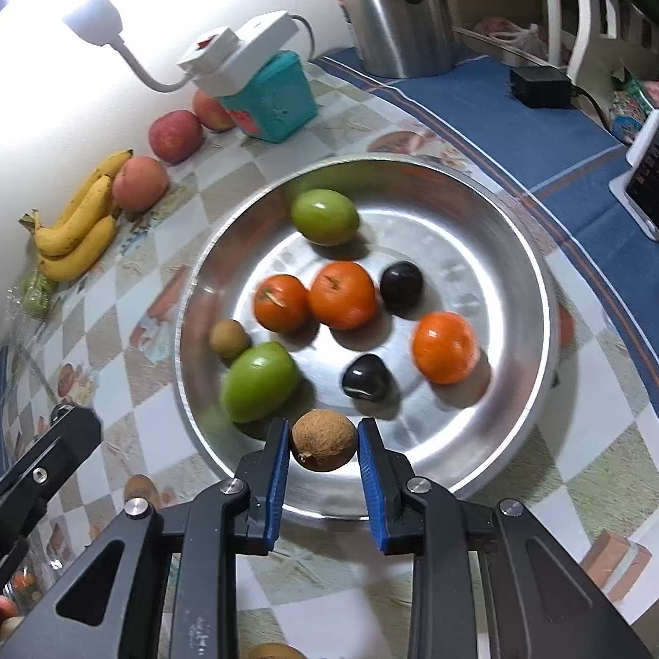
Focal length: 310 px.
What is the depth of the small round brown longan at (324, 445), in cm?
12.0
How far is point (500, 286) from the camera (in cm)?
16.1
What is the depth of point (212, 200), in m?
0.27
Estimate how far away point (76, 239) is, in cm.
29.8
